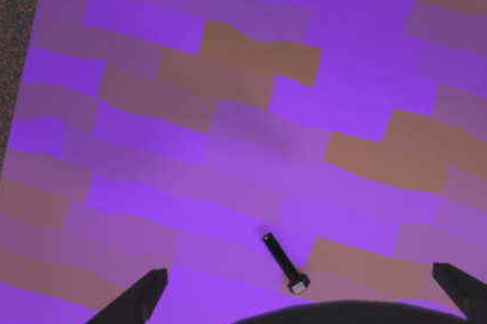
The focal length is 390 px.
tool tip to the bolt at (286, 265) (m): 0.094
horizontal and vertical fingertip correction for the point at (4, 176) (m): left: 0.182 and up: 0.011
in-plane offset from the tool axis to the point at (96, 44) (m): left: 0.118 and up: 0.094
forward gap from the fingertips along the gripper's axis to the point at (4, 176) (m): 0.106
